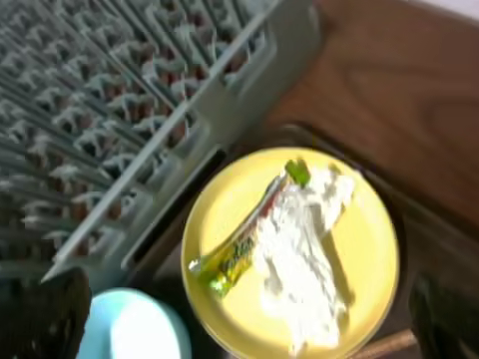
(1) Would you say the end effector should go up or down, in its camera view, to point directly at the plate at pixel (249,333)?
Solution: down
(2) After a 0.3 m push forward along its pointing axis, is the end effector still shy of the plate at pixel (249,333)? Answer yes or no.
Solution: no
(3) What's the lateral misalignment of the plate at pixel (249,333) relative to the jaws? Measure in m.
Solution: 0.003 m to the right
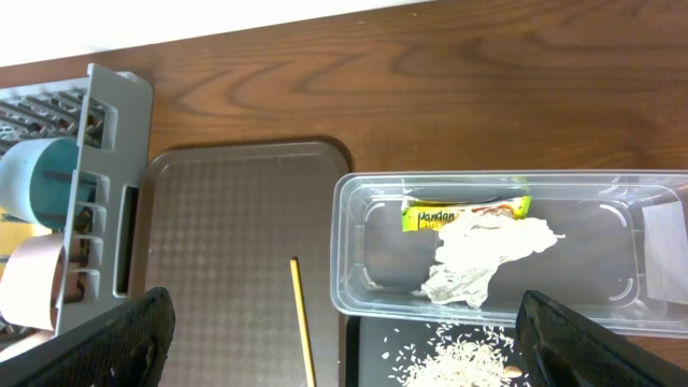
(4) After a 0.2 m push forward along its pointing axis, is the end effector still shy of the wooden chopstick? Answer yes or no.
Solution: yes
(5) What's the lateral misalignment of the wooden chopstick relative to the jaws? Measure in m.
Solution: 0.059 m to the left
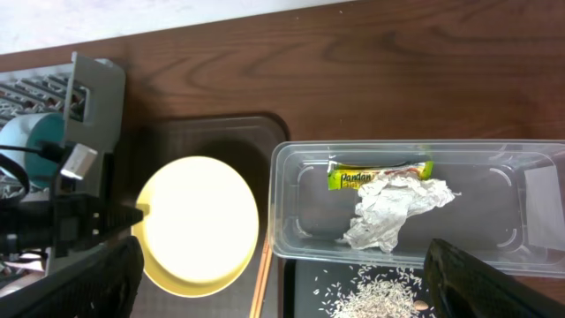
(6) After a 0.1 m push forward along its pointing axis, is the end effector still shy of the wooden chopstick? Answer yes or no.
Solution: yes
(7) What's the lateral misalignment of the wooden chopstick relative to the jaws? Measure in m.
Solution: 0.022 m to the left
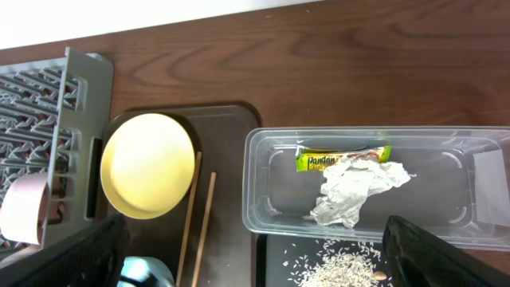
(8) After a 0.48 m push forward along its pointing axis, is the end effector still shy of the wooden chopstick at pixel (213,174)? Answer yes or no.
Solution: no
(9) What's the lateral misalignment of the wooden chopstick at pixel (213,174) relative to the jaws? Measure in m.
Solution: 0.071 m to the left
